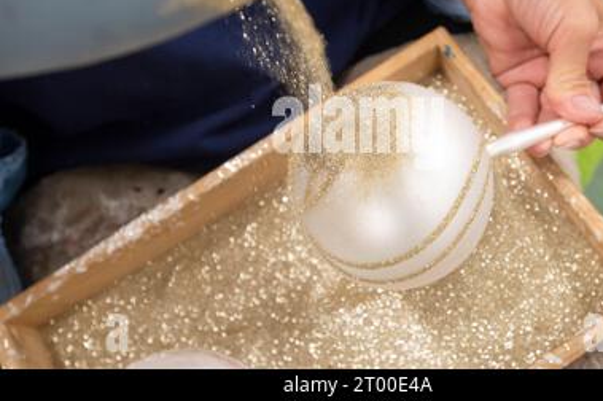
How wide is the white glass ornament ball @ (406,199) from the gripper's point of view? 0.090 m.
